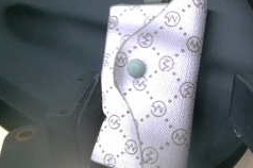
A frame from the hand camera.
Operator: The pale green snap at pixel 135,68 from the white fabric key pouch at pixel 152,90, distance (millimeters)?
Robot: ~16 mm.
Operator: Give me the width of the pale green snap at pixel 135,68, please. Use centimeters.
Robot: ~1.1 cm.
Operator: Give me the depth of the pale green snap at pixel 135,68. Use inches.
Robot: ~5.1 in.
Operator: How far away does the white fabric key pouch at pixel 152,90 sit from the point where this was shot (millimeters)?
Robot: ~130 mm.
